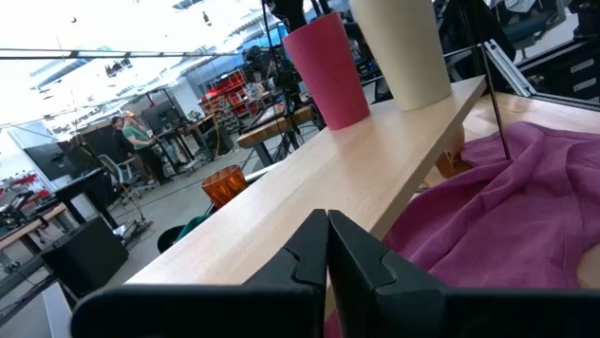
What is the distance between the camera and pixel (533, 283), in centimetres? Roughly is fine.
23 centimetres.

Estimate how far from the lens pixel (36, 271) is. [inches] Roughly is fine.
119 inches.

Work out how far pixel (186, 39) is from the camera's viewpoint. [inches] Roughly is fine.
188 inches.

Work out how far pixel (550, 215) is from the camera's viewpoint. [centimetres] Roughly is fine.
30 centimetres.

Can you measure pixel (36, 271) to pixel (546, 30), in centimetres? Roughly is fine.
555 centimetres.

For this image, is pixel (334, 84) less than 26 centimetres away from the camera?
No.

